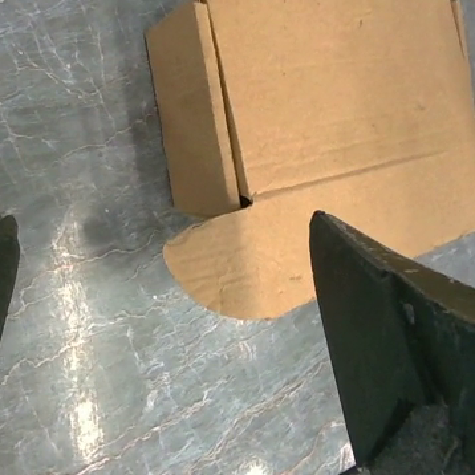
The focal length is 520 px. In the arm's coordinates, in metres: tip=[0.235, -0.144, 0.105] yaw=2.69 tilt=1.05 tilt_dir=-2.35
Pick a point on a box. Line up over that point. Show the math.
Box: pixel (308, 101)
Spot straight below the gripper: (59, 224)
Gap right in the picture: about 0.097 m
Gap up in the picture: about 0.055 m
Picture right, in the arm's axes = (cos(yaw), sin(yaw)) = (cos(2.69), sin(2.69)) = (-0.900, 0.436)
Picture up, in the arm's axes = (-sin(yaw), cos(yaw)) = (-0.436, -0.900)
Move = gap right * picture right + gap up * picture up = 0.097 * (-0.900, 0.436) + 0.055 * (-0.436, -0.900) = (-0.111, -0.007) m
Goal = tip + move = (0.235, -0.144) + (-0.111, -0.007) = (0.124, -0.151) m
Length of the move = sqrt((-0.111)^2 + (-0.007)^2) = 0.111 m
Lined up before moving (within 0.02 m)? 0.111 >= 0.02, so no
